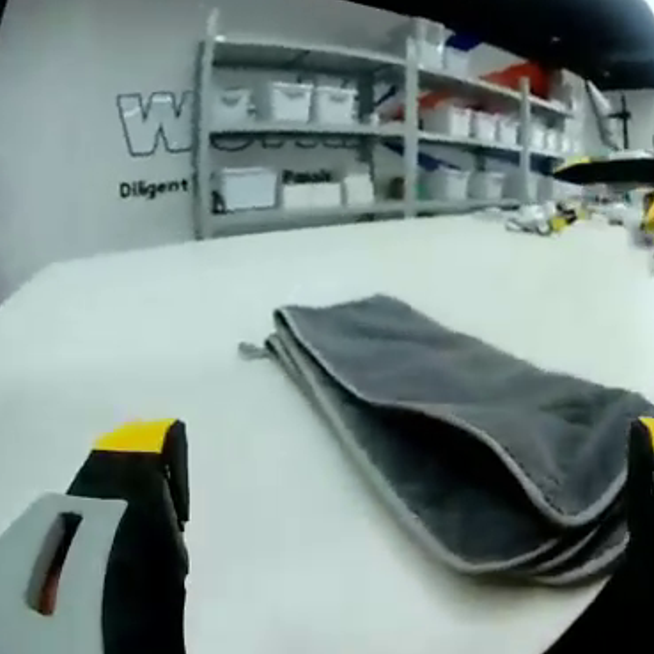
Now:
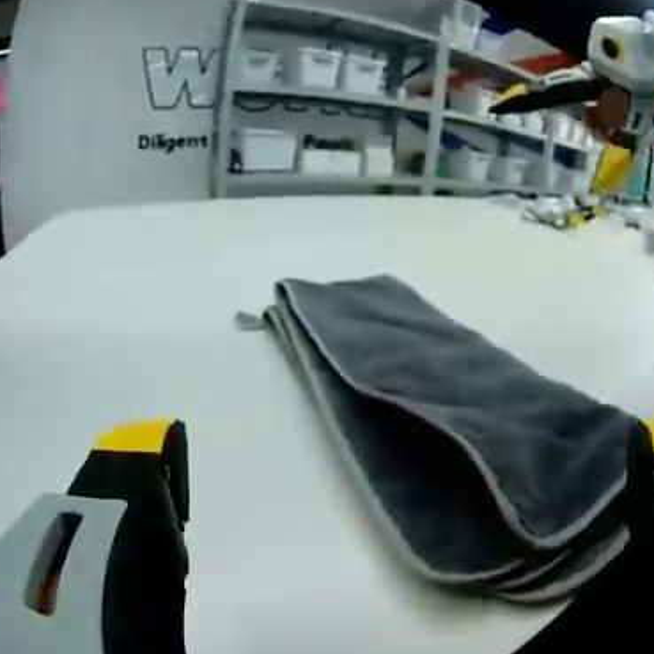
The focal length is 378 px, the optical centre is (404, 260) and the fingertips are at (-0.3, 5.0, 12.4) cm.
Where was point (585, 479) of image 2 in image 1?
[604, 456]
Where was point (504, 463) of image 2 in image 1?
[523, 450]
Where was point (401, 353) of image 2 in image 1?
[406, 363]
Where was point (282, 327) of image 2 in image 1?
[285, 352]
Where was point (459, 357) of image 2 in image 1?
[463, 361]
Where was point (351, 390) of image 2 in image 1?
[363, 403]
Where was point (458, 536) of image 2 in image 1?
[486, 525]
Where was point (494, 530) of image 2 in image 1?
[522, 514]
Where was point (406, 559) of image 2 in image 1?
[435, 553]
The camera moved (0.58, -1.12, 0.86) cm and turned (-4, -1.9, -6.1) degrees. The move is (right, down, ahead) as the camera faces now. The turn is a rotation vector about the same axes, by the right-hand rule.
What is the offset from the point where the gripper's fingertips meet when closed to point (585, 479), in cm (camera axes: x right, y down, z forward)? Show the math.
Same point in image 1: (604, 456)
Lens distortion: too large to triangulate
Depth ≈ 16.7 cm
Right of the camera ≈ 10.2 cm
Down from the camera ≈ 12.2 cm
From the fingertips = (right, down, depth) - fingertips = (10.2, 12.2, 16.7) - (-0.3, 5.0, 12.4) = (10.5, 7.2, 4.3) cm
Between the fingers? no
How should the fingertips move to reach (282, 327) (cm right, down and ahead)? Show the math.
Same point in image 1: (285, 352)
Lens distortion: too large to triangulate
Depth ≈ 35.4 cm
Right of the camera ≈ -11.9 cm
Down from the camera ≈ 6.5 cm
From the fingertips = (right, down, depth) - fingertips = (-11.9, 6.5, 35.4) - (-0.3, 5.0, 12.4) = (-11.6, 1.5, 23.0) cm
Between the fingers? no
